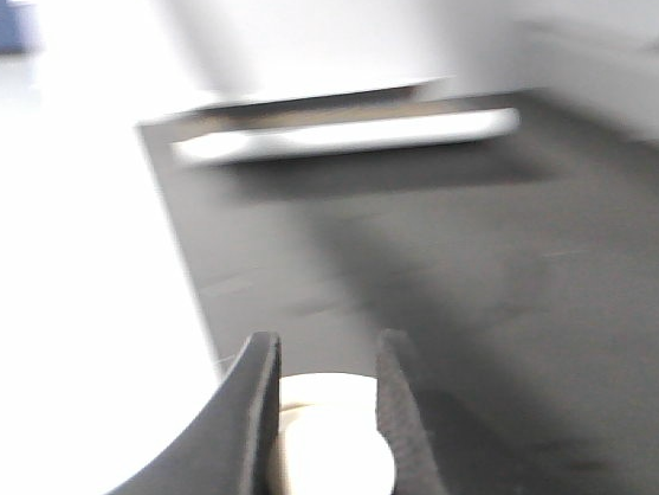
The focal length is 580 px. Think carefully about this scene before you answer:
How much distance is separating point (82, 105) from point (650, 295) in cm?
70.9

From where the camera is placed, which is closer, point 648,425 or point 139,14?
point 648,425

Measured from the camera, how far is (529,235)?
0.605 m

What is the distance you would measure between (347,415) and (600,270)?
508 mm

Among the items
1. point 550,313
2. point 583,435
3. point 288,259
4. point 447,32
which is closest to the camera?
point 583,435

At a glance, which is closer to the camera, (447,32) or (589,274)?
(589,274)

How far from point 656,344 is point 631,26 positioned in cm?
59.2

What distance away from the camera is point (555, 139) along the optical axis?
2.818 ft

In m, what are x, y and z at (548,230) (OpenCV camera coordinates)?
(0.227, -0.018, 0.614)

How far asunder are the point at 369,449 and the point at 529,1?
106.6 centimetres

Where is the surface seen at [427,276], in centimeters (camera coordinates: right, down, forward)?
(8.8, 2.6, 52.8)

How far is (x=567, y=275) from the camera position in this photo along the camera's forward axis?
54.1cm

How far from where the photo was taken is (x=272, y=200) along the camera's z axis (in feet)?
2.112

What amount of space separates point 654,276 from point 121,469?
1.561 ft

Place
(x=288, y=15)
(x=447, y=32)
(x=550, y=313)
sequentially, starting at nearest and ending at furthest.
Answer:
(x=550, y=313), (x=288, y=15), (x=447, y=32)

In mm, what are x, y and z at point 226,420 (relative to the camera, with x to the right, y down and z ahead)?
(-15, 26, 88)

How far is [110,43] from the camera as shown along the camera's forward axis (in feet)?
2.519

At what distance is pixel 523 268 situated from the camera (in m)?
0.548

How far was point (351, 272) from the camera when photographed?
1.726 feet

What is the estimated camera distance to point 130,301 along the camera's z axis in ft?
1.492

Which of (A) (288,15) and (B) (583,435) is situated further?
(A) (288,15)

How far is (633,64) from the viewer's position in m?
0.888

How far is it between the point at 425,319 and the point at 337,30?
1.854 ft
